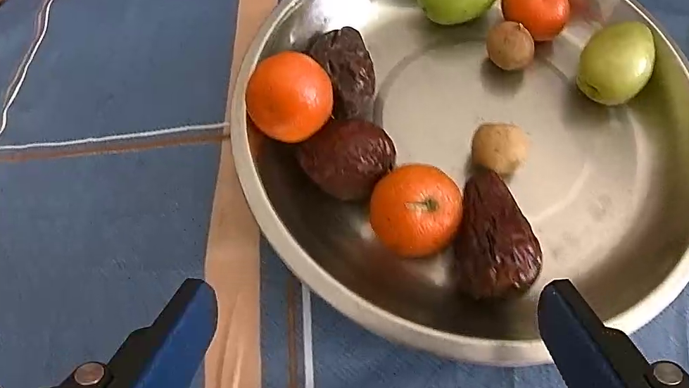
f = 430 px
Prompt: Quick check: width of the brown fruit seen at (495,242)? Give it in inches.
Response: Around 1.1 in.

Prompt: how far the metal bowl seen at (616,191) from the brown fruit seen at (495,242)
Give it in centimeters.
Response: Around 8.4 cm.

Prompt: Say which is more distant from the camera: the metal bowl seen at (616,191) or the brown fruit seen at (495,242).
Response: The metal bowl.

